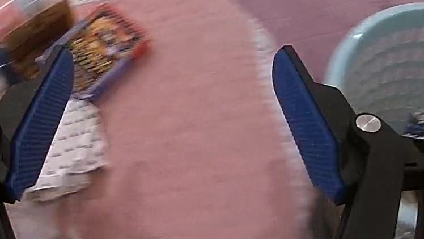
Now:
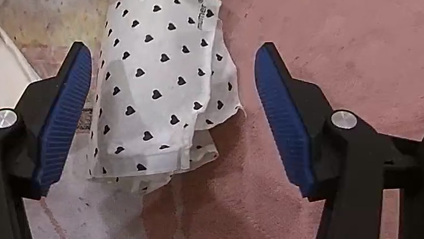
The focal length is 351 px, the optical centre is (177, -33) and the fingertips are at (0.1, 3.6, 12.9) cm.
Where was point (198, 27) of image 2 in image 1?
[84, 123]
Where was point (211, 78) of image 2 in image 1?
[89, 149]
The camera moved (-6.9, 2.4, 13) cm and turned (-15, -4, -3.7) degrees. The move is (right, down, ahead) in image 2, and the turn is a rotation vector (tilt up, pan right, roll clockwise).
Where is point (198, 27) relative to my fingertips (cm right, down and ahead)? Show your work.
Same point in image 1: (84, 123)
Lens distortion: too large to triangulate
Estimated depth ≈ 14.2 cm
Right of the camera = (x − centre x) × depth ÷ focal length = (198 − 177) × 14.2 ÷ 351 = 0.8 cm
Down from the camera = (y − centre y) × depth ÷ focal length = (27 − (-33)) × 14.2 ÷ 351 = 2.4 cm
Offset = (right, down, depth) − fingertips = (0.8, 2.4, 14.2) − (0.1, 3.6, 12.9) = (0.7, -1.2, 1.3) cm
Would closing now pinch that exact spot? no
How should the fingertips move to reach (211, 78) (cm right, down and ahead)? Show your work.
Same point in image 1: (89, 149)
Lens distortion: too large to triangulate
Estimated depth ≈ 12.9 cm
Right of the camera = (x − centre x) × depth ÷ focal length = (211 − 177) × 12.9 ÷ 351 = 1.2 cm
Down from the camera = (y − centre y) × depth ÷ focal length = (78 − (-33)) × 12.9 ÷ 351 = 4.1 cm
Offset = (right, down, depth) − fingertips = (1.2, 4.1, 12.9) − (0.1, 3.6, 12.9) = (1.1, 0.5, 0.0) cm
Would closing now pinch that exact spot? yes
